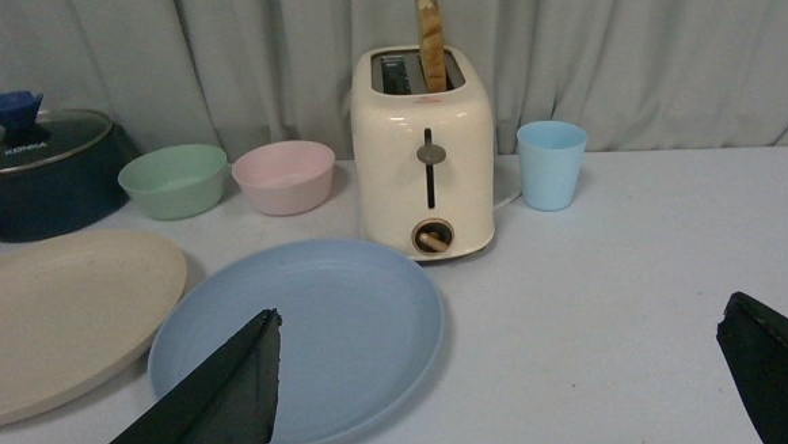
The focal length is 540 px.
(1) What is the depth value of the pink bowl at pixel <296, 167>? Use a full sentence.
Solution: Seen from the camera, the pink bowl at pixel <296, 167> lies at a depth of 684 millimetres.
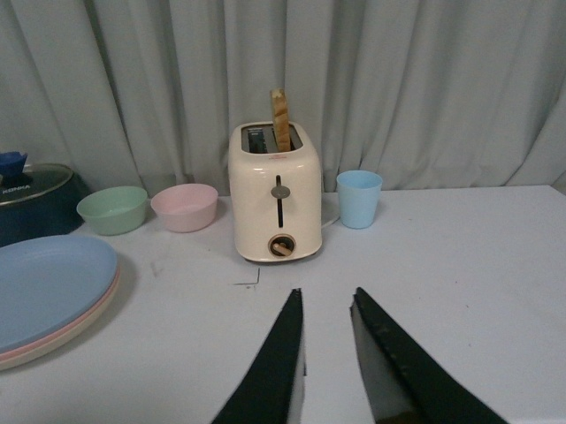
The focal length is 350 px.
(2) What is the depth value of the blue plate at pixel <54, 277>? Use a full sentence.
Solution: Seen from the camera, the blue plate at pixel <54, 277> lies at a depth of 508 millimetres.
